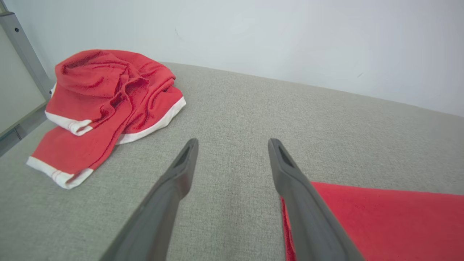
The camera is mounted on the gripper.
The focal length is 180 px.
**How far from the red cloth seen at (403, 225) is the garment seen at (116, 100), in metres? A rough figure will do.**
Around 0.34 metres.

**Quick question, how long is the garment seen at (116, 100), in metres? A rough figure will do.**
Around 0.18 metres.

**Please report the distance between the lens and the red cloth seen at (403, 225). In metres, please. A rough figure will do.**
Around 0.16 metres.

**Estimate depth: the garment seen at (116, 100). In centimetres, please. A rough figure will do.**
Around 22 centimetres.

